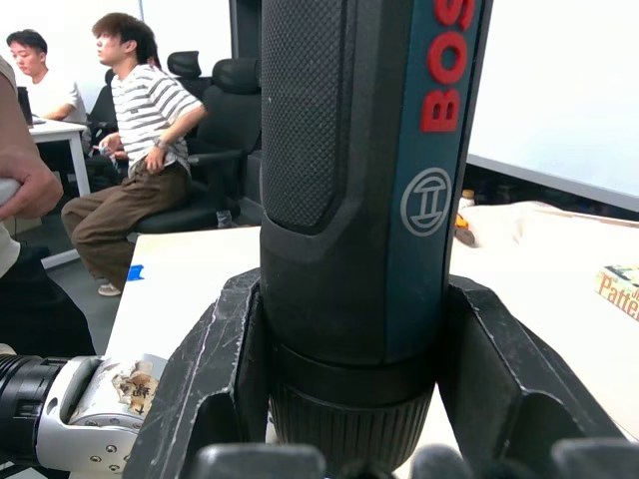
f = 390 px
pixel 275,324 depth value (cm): 7.4
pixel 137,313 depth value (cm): 41.5
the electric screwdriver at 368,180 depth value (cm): 5.8
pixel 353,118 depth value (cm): 5.6
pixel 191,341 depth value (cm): 6.5
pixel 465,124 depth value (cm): 6.3
